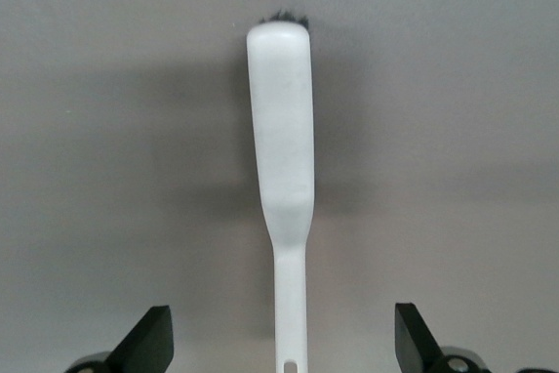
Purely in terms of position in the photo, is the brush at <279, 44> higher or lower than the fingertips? In the photo, the brush at <279, 44> appears higher than the fingertips.
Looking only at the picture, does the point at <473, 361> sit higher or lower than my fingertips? The point at <473, 361> is lower in the picture.
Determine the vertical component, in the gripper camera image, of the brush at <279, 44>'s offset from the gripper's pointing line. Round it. About 13cm up.
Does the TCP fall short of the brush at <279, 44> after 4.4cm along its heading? yes
